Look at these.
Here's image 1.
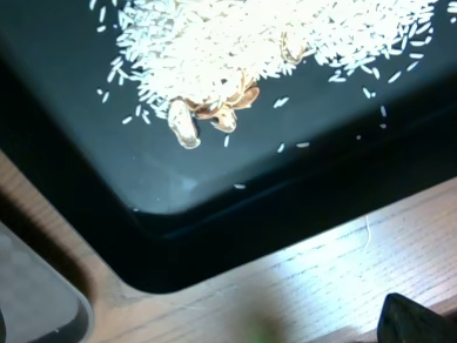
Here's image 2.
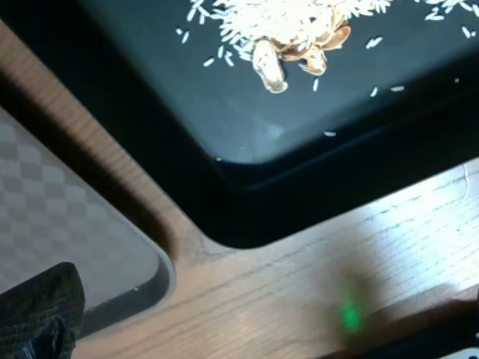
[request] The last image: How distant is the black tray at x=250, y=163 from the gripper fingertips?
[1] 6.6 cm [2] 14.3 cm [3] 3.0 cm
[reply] 2
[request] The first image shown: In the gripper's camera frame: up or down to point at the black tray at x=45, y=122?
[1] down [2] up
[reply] 2
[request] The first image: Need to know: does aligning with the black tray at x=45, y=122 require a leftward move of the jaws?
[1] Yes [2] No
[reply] 1
